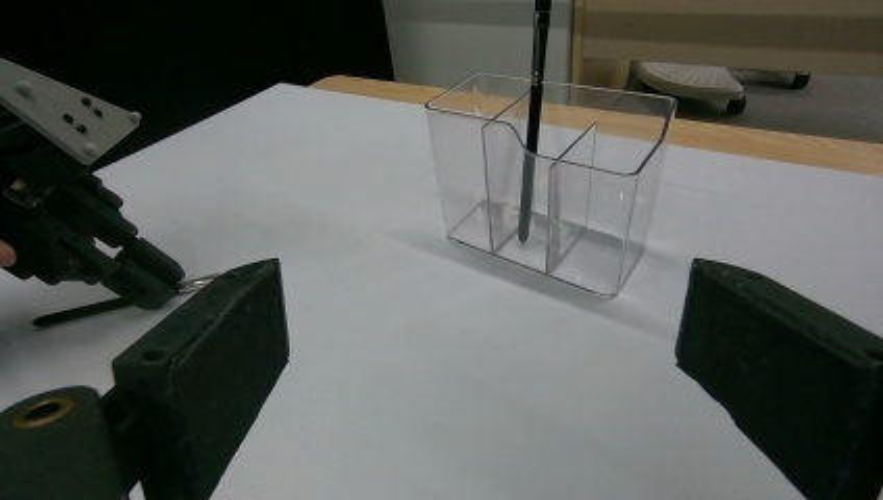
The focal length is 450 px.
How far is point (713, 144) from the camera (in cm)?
41.6
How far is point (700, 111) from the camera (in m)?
1.652
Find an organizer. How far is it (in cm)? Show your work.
Position in the image: (598, 155)
Edge pixels: (516, 261), (555, 84)
Size in the image = √((555 - 516)² + (261 - 84)²) = 181 px
Actual size ≈ 11.1 cm
Distance from the camera = focal length · actual size / size in the image = 450 · 11.1 / 181 = 27.6 cm
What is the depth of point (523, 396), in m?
0.226
